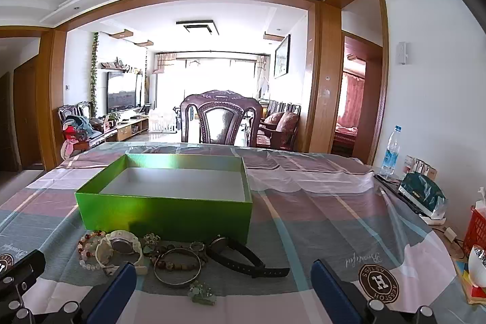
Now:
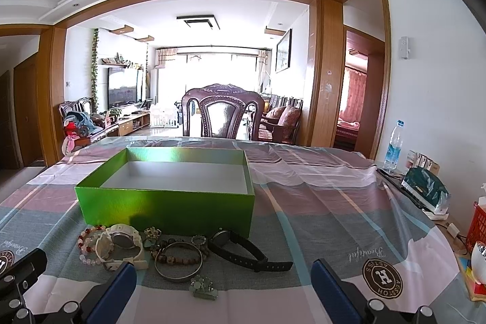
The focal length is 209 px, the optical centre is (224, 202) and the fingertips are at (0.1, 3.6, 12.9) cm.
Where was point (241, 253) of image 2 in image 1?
[239, 259]
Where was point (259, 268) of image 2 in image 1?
[257, 274]
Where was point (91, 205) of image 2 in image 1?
[90, 210]
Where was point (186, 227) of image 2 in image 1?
[184, 233]
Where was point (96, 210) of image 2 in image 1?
[96, 215]
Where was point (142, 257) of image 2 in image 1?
[142, 263]
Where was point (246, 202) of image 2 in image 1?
[243, 209]
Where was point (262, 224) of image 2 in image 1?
[260, 231]
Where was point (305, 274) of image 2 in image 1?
[302, 279]
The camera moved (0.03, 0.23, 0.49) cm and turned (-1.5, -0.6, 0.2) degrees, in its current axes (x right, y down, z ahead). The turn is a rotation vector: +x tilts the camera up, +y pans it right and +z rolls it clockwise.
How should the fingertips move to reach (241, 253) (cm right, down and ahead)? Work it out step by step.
Match in image 1: (239, 259)
Lens distortion: small
Without the rotation = (239, 259) rotated by (1.5, 0.6, -0.2) degrees = (241, 253)
Disparity in x = 241 - 241 = 0 px, too small to triangulate
Depth by eye ~ 27.9 cm
Right of the camera = (x - centre x) * depth / focal length = (241 - 224) * 27.9 / 209 = 2.3 cm
Down from the camera = (y - centre y) * depth / focal length = (253 - 202) * 27.9 / 209 = 6.8 cm
Offset = (right, down, depth) - fingertips = (2.3, 6.8, 27.9) - (0.1, 3.6, 12.9) = (2.2, 3.2, 15.0) cm
Between the fingers? no
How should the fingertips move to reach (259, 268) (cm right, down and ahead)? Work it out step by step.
Match in image 1: (257, 274)
Lens distortion: small
Without the rotation = (257, 274) rotated by (1.5, 0.6, -0.2) degrees = (259, 268)
Disparity in x = 259 - 259 = 0 px, too small to triangulate
Depth by eye ~ 24.6 cm
Right of the camera ~ 4.3 cm
Down from the camera ~ 8.1 cm
Offset = (right, down, depth) - fingertips = (4.3, 8.1, 24.6) - (0.1, 3.6, 12.9) = (4.2, 4.5, 11.7) cm
Between the fingers? no
